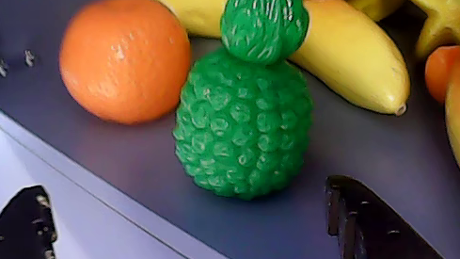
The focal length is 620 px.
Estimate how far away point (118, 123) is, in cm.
24.2
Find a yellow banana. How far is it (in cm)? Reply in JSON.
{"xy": [347, 51], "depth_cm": 24.2}
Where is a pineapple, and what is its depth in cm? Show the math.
Pixel: (241, 134)
Opposite edges: (191, 69), (307, 88)
Apparent span = sqrt((307 - 191)^2 + (88 - 69)^2) = 118 px
Physical span ≈ 3.5 cm
Depth = focal length * physical span / apparent span = 620 * 3.5 / 118 = 18.4 cm
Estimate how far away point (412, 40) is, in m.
0.31
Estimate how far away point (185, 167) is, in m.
0.19
